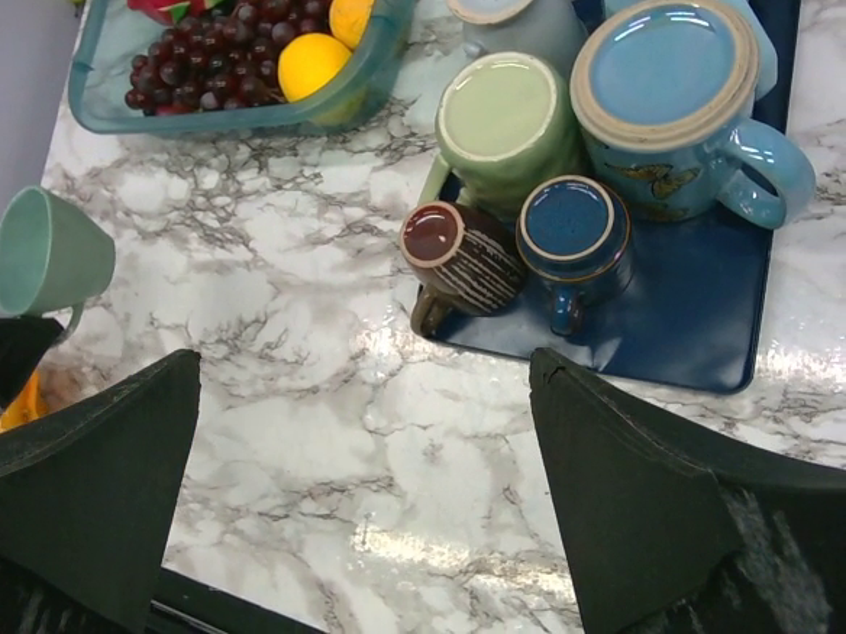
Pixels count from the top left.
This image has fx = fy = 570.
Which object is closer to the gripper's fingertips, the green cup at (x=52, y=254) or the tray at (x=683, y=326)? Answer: tray
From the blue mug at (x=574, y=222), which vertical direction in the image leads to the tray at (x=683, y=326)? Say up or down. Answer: down
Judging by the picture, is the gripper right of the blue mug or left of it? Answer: left
